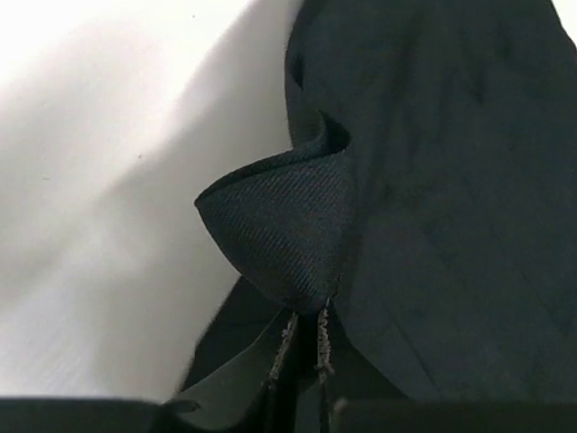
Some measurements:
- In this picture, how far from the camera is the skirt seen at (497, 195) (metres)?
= 0.331
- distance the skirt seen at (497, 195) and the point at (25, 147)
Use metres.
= 0.272
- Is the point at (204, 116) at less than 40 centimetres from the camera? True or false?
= True.
